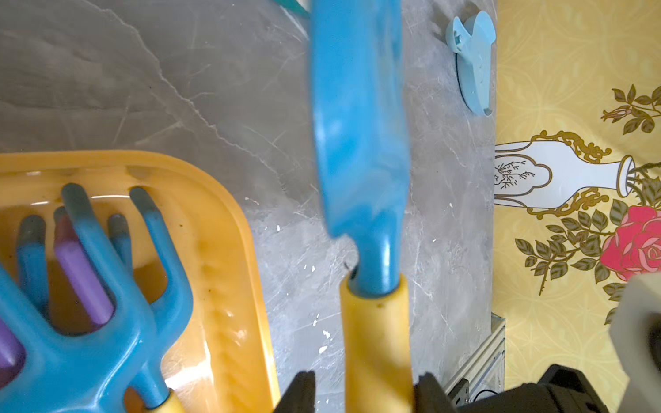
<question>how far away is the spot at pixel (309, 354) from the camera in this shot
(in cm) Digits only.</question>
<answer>27.8</answer>
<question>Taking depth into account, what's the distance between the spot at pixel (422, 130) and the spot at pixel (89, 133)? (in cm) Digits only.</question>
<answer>33.7</answer>
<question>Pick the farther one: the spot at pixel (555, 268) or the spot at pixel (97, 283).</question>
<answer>spot at pixel (555, 268)</answer>
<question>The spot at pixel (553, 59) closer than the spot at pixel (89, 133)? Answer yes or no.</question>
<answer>No</answer>
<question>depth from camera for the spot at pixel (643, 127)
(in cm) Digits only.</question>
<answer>44.5</answer>
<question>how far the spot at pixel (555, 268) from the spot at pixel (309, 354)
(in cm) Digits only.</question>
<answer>55.4</answer>
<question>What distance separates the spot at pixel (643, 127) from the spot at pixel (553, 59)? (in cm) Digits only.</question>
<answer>18.8</answer>
